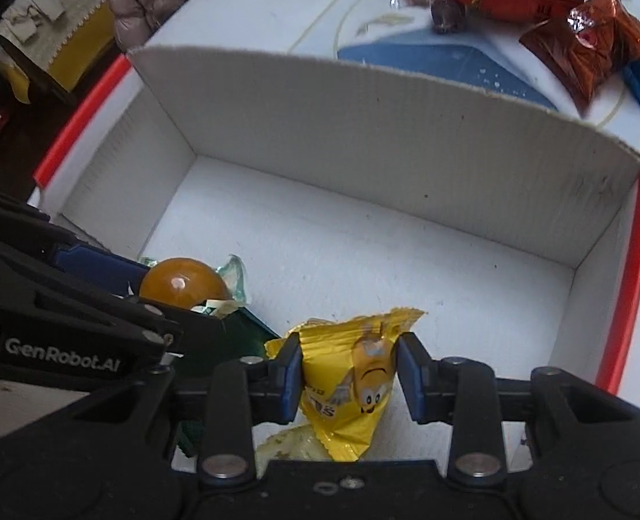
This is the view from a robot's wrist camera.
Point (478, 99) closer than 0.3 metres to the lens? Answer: Yes
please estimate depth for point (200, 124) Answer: Approx. 0.266 metres
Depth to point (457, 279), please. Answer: Approx. 0.230 metres
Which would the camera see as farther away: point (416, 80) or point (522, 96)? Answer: Point (522, 96)
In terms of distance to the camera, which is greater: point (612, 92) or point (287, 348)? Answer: Point (612, 92)
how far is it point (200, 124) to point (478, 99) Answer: Approx. 0.186 metres
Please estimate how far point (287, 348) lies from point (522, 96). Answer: Approx. 0.255 metres
